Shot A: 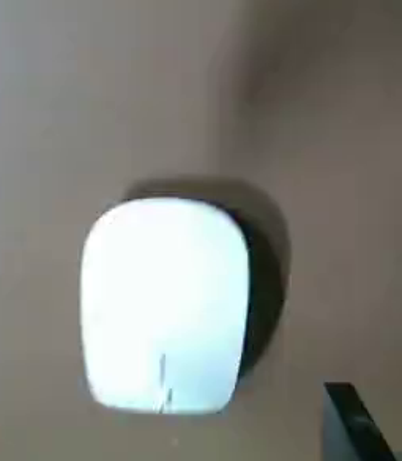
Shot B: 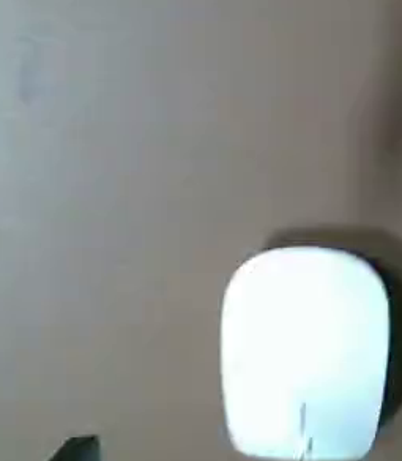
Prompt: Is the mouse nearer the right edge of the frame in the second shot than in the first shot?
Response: yes

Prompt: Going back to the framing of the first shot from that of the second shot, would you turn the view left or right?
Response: right

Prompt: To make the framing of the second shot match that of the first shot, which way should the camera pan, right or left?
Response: right

